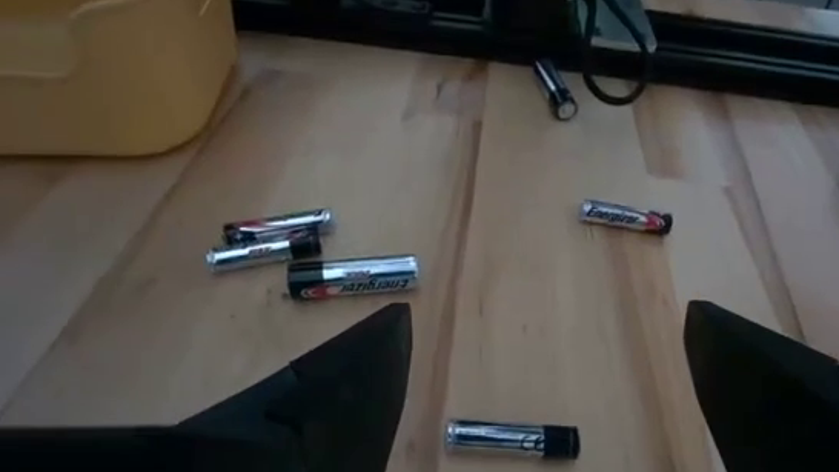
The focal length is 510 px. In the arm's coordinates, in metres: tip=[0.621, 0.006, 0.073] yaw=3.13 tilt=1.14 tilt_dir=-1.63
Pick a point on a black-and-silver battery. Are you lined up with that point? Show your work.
Black-and-silver battery: pixel (532, 440)
Where the gripper would land if lowered straight down: (501, 452)
Offset right in the image ≈ 0.010 m
Offset up in the image ≈ 0.003 m
Image right, in the arm's axes = (cos(yaw), sin(yaw)) = (cos(3.13), sin(3.13)) = (-1.000, 0.012)
Image up, in the arm's axes = (-sin(yaw), cos(yaw)) = (-0.012, -1.000)
Move = offset right × image right + offset up × image up = 0.010 × (-1.000, 0.012) + 0.003 × (-0.012, -1.000) = (-0.010, -0.003) m
Target = tip + move = (0.621, 0.006) + (-0.010, -0.003) = (0.611, 0.003) m
Length of the move = √((-0.010)² + (-0.003)²) = 0.010 m
Lined up (within 0.02 m)? 0.010 < 0.02, so yes
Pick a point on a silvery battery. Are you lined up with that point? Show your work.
Silvery battery: pixel (268, 228)
Where the gripper would land if lowered straight down: (501, 452)
Offset right in the image ≈ -0.097 m
Offset up in the image ≈ 0.085 m
Image right, in the arm's axes = (cos(yaw), sin(yaw)) = (cos(3.13), sin(3.13)) = (-1.000, 0.012)
Image up, in the arm's axes = (-sin(yaw), cos(yaw)) = (-0.012, -1.000)
Move = offset right × image right + offset up × image up = -0.097 × (-1.000, 0.012) + 0.085 × (-0.012, -1.000) = (0.096, -0.086) m
Target = tip + move = (0.621, 0.006) + (0.096, -0.086) = (0.717, -0.080) m
Length of the move = √(0.096² + (-0.086)²) = 0.129 m
Lined up (within 0.02 m)? 0.129 ≥ 0.02, so no
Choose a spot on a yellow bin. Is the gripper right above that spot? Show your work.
Yellow bin: pixel (114, 36)
Where the gripper would land if lowered straight down: (501, 452)
Offset right in the image ≈ -0.153 m
Offset up in the image ≈ 0.122 m
Image right, in the arm's axes = (cos(yaw), sin(yaw)) = (cos(3.13), sin(3.13)) = (-1.000, 0.012)
Image up, in the arm's axes = (-sin(yaw), cos(yaw)) = (-0.012, -1.000)
Move = offset right × image right + offset up × image up = -0.153 × (-1.000, 0.012) + 0.122 × (-0.012, -1.000) = (0.152, -0.124) m
Target = tip + move = (0.621, 0.006) + (0.152, -0.124) = (0.773, -0.118) m
Length of the move = √(0.152² + (-0.124)²) = 0.196 m
Lined up (within 0.02 m)? 0.196 ≥ 0.02, so no
